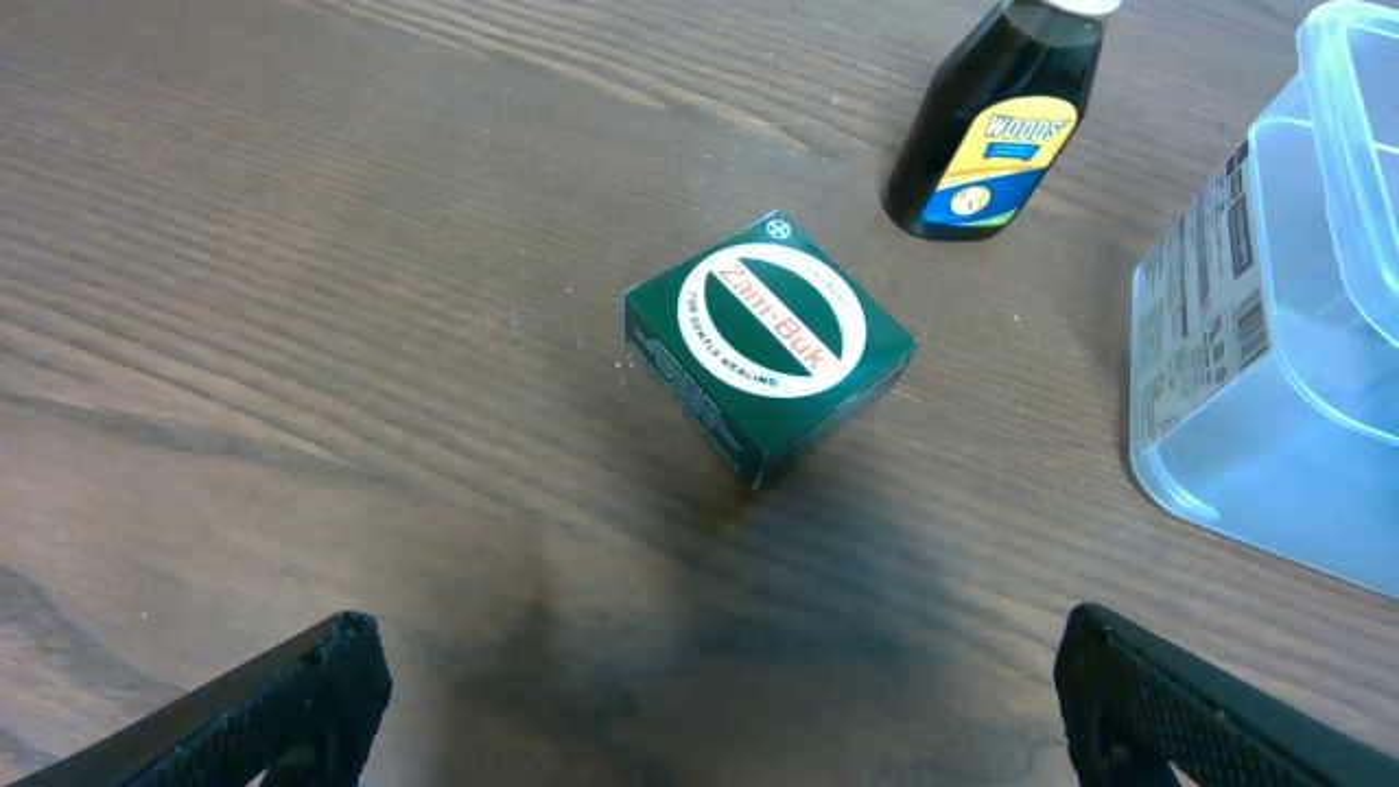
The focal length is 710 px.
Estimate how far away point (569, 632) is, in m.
0.183
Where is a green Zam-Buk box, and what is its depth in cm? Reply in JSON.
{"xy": [774, 348], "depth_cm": 20.4}
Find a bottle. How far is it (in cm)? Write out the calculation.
Position in the image: (1002, 108)
Endpoints: (934, 76), (1065, 142)
Size in the image = sqrt((1065 - 934)**2 + (142 - 76)**2) = 147 px
Actual size ~ 4.9 cm
Depth = focal length * actual size / size in the image = 710 * 4.9 / 147 = 23.7 cm
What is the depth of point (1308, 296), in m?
0.149
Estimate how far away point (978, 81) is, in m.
0.220
